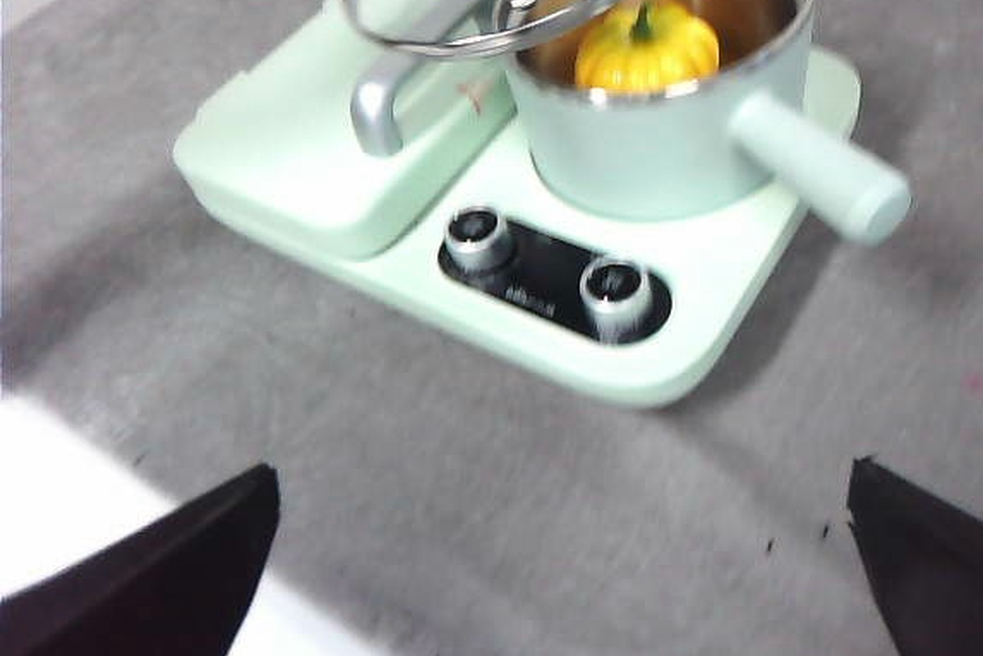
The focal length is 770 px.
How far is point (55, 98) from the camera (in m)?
0.690
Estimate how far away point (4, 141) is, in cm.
66.4
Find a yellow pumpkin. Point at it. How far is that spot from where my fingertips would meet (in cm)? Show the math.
Where the fingertips would meet: pixel (568, 487), depth ≈ 12.3 cm
Yellow pumpkin: pixel (645, 47), depth ≈ 40.8 cm
Ahead = object depth - fingertip depth = 40.8 - 12.3 = 28.5 cm
Right of the fingertips ≈ 4.3 cm
Down from the fingertips ≈ -16.3 cm
Distance = sqrt(ahead^2 + right^2 + down^2) = sqrt(28.5^2 + 4.3^2 + (-16.3)^2) = 33.1 cm
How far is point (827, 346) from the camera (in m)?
0.403
